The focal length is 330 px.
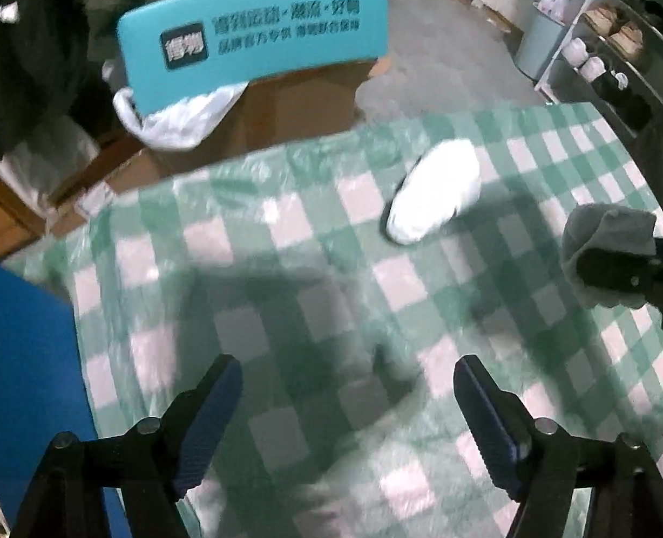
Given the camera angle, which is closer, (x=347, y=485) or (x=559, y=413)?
(x=347, y=485)

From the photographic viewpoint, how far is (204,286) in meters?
0.206

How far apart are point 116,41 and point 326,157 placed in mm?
296

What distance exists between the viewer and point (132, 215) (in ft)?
0.684

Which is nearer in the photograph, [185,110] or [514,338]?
[514,338]

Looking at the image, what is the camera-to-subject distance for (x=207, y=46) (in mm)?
296

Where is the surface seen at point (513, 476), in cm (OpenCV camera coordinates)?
(4.2, 4.9, 5.8)

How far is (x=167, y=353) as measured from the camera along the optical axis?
0.184 meters

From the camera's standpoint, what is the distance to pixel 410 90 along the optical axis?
82.4 centimetres

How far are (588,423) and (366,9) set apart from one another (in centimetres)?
51.9

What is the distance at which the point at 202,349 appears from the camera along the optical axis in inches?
7.52

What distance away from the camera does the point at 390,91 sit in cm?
81.6

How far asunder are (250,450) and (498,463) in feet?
0.500

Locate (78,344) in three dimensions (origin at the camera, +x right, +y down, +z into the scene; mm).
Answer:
(-188, 55, 187)

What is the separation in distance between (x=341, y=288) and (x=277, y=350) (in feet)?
0.194

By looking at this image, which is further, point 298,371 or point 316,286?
point 316,286

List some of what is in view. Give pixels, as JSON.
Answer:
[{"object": "shoe rack", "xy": [635, 40]}, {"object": "blue box", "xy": [19, 338]}]

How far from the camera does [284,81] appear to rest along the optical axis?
0.385 metres
